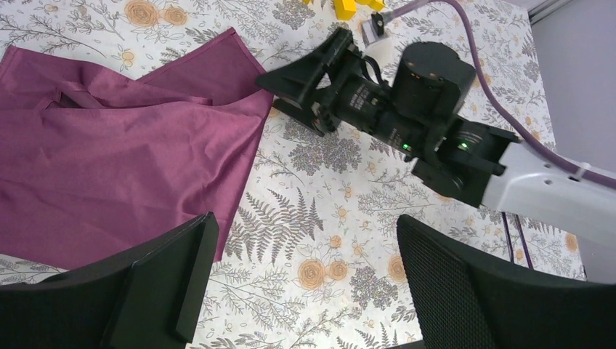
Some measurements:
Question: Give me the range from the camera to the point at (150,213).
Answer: Approx. 33.2 cm

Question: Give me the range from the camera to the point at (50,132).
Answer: Approx. 30.9 cm

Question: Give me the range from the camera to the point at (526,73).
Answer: Approx. 72.9 cm

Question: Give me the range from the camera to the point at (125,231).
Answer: Approx. 32.5 cm

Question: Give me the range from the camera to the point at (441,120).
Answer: Approx. 30.3 cm

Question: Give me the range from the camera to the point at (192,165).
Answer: Approx. 36.5 cm

